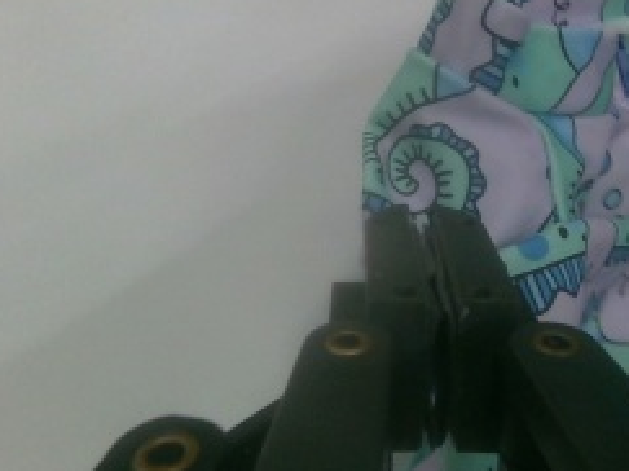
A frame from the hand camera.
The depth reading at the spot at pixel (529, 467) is 6.7 centimetres.
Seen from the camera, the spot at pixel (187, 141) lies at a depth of 19.1 centimetres.
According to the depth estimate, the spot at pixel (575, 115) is 16.7 centimetres from the camera.
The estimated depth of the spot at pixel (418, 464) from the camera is 10.8 centimetres.
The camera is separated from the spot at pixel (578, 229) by 14.1 centimetres.
